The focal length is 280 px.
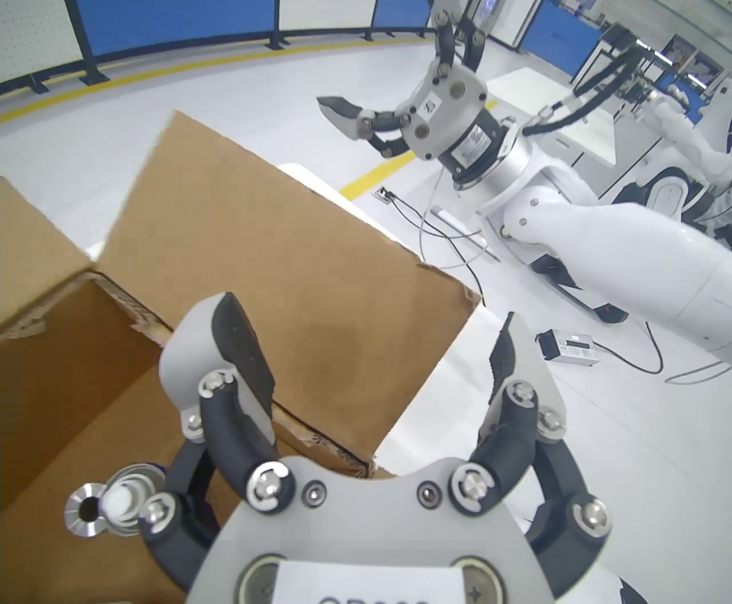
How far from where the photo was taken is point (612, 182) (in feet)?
7.069

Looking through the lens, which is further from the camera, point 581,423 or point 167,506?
point 581,423

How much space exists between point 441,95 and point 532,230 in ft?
0.455

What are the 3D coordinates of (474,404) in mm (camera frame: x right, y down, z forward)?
(146, 142, 379)

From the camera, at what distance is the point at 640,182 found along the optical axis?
124.6 cm

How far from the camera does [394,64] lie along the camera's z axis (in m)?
2.753

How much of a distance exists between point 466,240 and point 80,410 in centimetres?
155.8

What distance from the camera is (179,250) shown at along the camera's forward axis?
0.589 feet

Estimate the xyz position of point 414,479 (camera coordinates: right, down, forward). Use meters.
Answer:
(0.010, 0.040, 0.061)

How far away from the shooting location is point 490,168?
0.767 feet

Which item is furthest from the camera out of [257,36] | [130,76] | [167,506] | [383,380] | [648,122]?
[257,36]

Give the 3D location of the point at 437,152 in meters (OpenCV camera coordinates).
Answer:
(0.059, -0.133, 0.237)

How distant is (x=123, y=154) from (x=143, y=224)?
1.579 metres

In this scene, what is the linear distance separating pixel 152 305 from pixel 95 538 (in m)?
0.225

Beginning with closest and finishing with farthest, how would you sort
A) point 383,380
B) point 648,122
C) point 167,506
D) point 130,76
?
point 167,506
point 383,380
point 648,122
point 130,76

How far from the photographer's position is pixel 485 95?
0.688 feet

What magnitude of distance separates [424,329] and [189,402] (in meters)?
0.121

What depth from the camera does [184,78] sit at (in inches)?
65.15

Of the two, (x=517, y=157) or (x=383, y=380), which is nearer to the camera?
(x=383, y=380)

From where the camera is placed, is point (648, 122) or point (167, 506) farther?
point (648, 122)

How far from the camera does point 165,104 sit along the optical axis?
1.465m

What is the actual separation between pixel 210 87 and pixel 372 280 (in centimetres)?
230.5

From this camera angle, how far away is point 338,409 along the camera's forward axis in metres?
0.164
